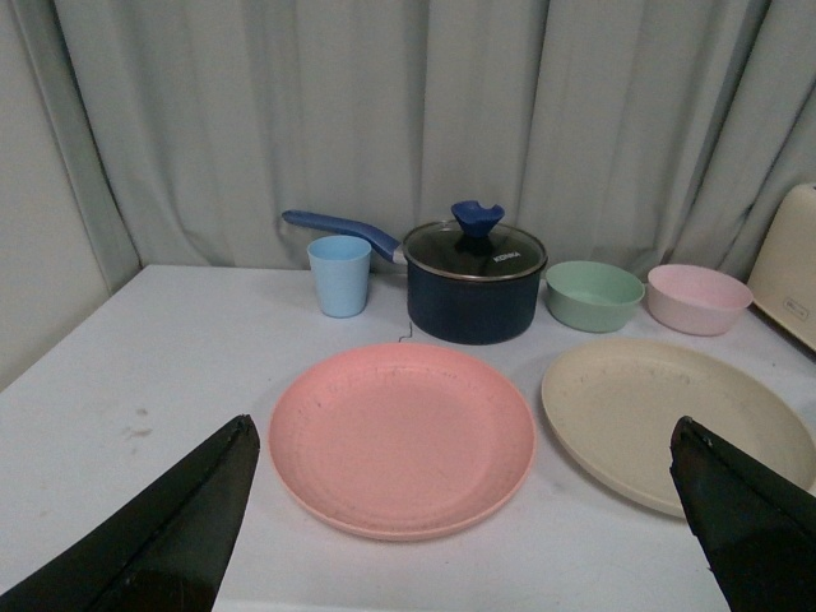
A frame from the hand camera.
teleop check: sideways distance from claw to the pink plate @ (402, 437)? Left by 0.5 inches.
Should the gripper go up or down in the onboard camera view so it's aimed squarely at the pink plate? Down.
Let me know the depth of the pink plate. About 18.0 inches.
